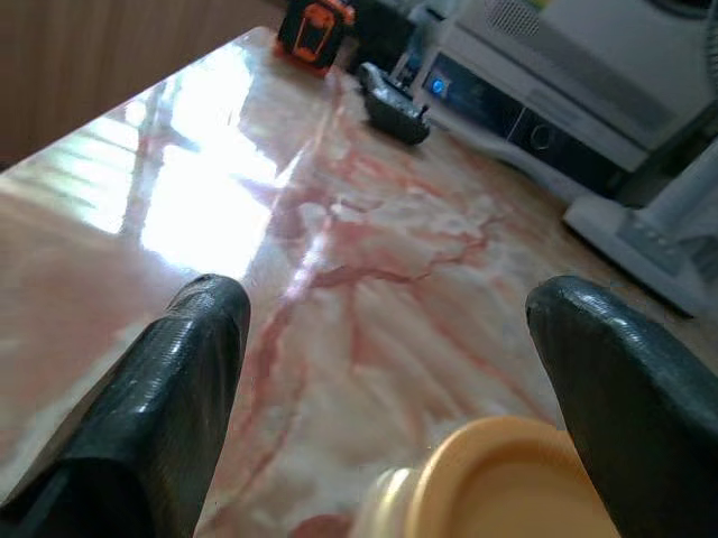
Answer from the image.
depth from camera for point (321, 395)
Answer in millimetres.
Depth: 193 mm.
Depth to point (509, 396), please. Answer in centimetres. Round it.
27 cm.
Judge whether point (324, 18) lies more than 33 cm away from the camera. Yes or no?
Yes.
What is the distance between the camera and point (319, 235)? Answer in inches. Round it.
The camera is 11 in from point (319, 235).
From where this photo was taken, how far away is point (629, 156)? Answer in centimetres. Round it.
That's 95 cm.
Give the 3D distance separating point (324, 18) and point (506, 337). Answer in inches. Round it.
About 18 in apart.
